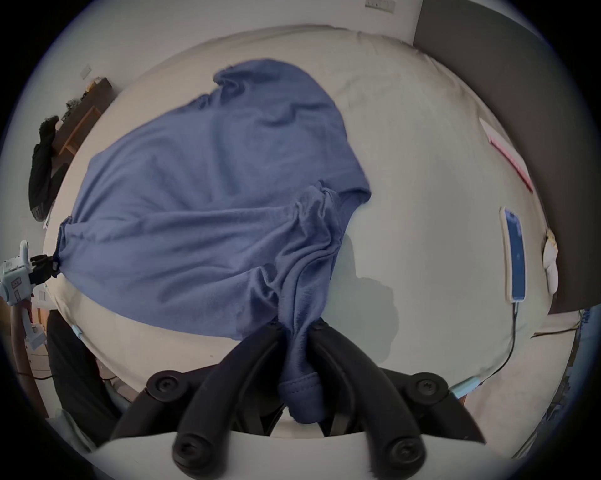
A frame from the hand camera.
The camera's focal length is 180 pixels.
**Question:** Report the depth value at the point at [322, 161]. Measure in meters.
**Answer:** 0.180 m

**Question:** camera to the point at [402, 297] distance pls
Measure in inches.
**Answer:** 5.6 in

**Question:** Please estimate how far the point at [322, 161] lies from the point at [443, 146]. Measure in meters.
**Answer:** 0.209 m

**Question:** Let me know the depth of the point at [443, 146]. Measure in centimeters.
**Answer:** 19.3 cm

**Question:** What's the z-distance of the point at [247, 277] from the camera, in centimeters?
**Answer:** 14.2 cm

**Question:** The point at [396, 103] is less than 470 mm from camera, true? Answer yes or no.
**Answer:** Yes

